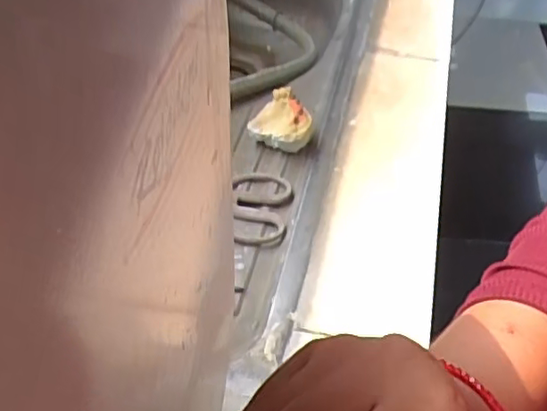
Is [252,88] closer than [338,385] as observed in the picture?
No

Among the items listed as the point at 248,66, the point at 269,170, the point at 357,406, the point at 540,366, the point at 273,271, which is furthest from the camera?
the point at 248,66

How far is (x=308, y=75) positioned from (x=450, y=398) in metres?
0.549

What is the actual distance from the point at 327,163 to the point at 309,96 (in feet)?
0.325

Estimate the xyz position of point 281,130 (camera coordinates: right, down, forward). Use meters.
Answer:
(0.008, -0.071, 0.572)

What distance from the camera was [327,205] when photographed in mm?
546

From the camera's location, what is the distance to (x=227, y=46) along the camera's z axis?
23.0 centimetres

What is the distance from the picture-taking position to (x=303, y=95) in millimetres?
652

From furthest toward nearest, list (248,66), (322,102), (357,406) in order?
(248,66) > (322,102) > (357,406)

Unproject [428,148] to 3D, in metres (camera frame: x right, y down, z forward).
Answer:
(0.158, -0.058, 0.607)

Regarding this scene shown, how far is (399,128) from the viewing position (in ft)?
2.037

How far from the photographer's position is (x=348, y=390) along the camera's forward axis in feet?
0.566

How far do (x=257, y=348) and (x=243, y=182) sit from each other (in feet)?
0.587

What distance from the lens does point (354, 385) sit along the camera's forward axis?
17.4 cm

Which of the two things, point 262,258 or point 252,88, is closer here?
point 262,258

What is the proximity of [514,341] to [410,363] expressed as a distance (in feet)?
0.288

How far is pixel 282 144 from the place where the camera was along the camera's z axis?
58.7cm

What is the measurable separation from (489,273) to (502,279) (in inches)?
0.50

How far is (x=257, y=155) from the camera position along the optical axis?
59.6cm

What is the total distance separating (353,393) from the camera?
17.1 cm

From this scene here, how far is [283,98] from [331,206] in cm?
12.2

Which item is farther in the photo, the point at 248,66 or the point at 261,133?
the point at 248,66

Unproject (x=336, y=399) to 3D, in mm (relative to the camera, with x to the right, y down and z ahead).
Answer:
(18, 55, 171)
